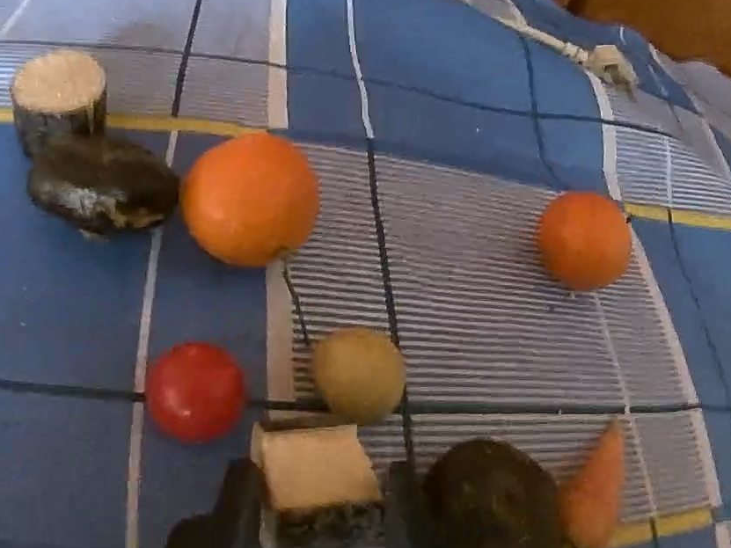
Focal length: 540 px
**In the camera image, which way does the gripper travel when it goes straight from the carrot over to the red fruit at pixel column 195, row 392: left or right?
A: right B: left**
B: left

**If the gripper is at the image centre, which way, right or left, must it move in the image to reach the carrot?
A: right B: left**
A: right

**An arrow drawn on the photo from the red fruit at pixel column 195, row 392 to the tan round fruit at pixel column 360, row 375 points which way horizontally, left or right?
A: left B: right**
B: right

**If a laser pointer held at the cut wooden block at pixel column 318, row 496 put its dot on the dark avocado, in which direction across the image was it shining, right or left?
A: left B: right**
B: right

**If this photo were flipped left to right, would the dark avocado appear to the left or right of the cut wooden block at pixel column 318, row 496?
A: right B: left**
B: left

